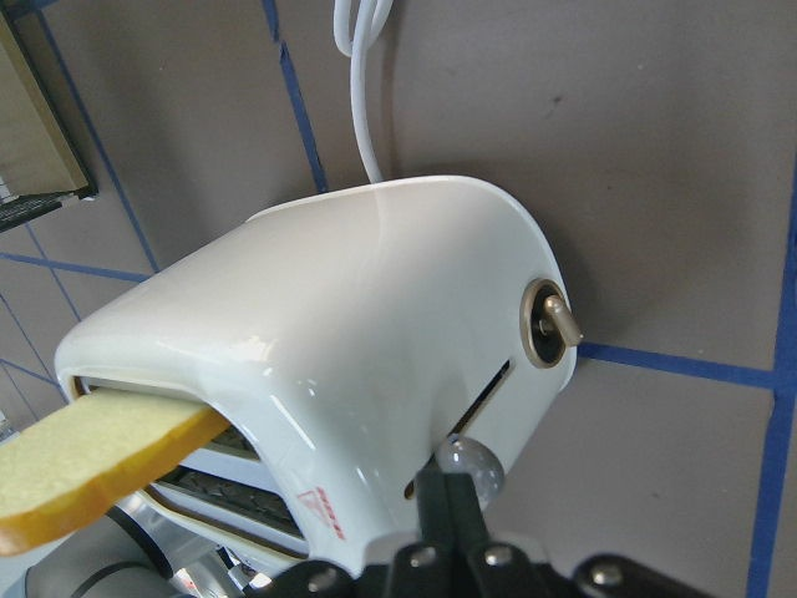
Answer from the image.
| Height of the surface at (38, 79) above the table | 0.0 centimetres |
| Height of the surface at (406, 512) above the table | 15.0 centimetres |
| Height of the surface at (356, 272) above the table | 10.1 centimetres |
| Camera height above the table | 24.0 centimetres |
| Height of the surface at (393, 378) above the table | 12.7 centimetres |
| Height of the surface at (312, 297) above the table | 12.1 centimetres |
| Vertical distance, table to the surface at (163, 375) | 16.1 centimetres |
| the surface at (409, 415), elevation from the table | 13.1 centimetres |
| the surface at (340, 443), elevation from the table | 15.4 centimetres |
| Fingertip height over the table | 15.7 centimetres |
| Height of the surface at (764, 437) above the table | 0.0 centimetres |
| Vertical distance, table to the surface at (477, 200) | 3.0 centimetres |
